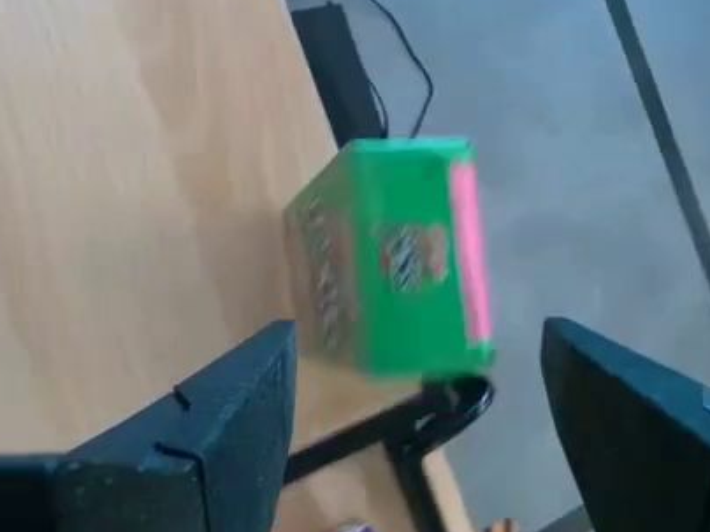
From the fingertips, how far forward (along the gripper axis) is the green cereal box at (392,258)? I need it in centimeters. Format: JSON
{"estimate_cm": 6.2}
